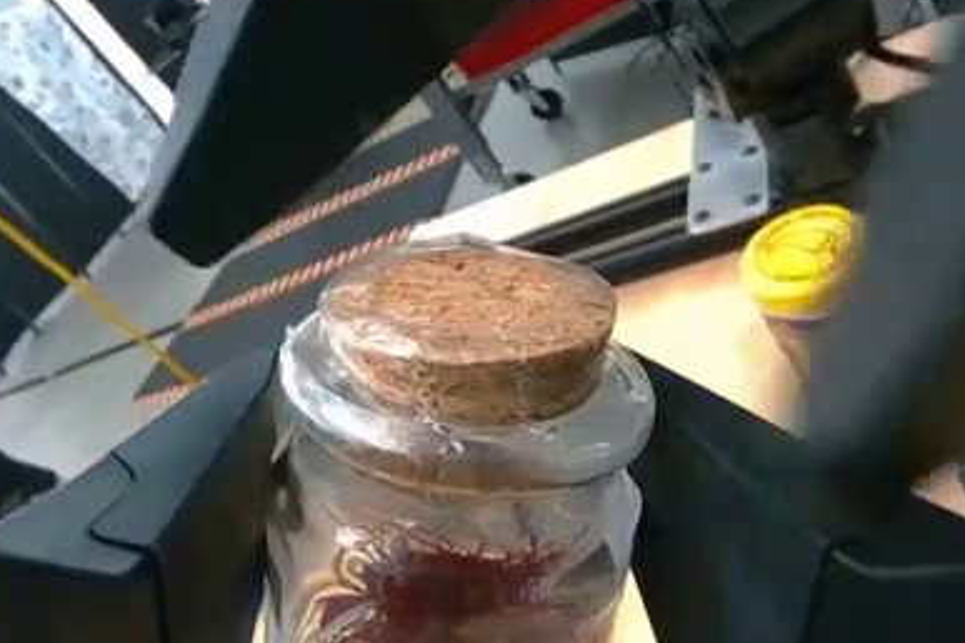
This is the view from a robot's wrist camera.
you're the gripper. is the cork-topped jar seen at (463,439) less than 70 mm from your fingertips? (yes/no)
Yes.
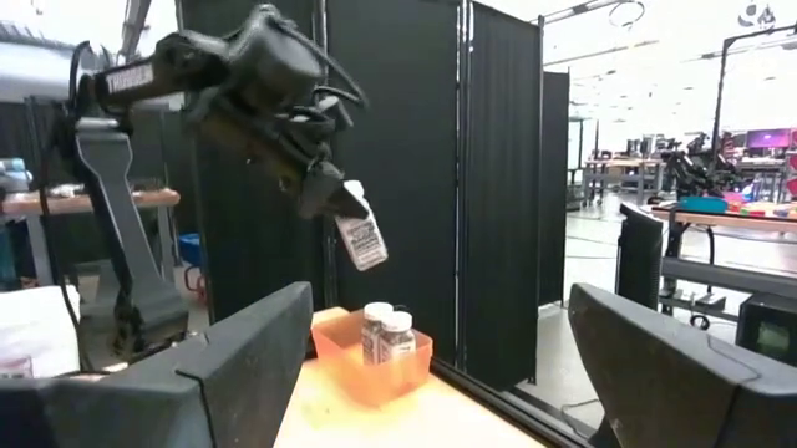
you're the gripper. is the white-lidded spice jar seen at (361,237) less than 200 mm from your fingertips? (yes/no)
No.
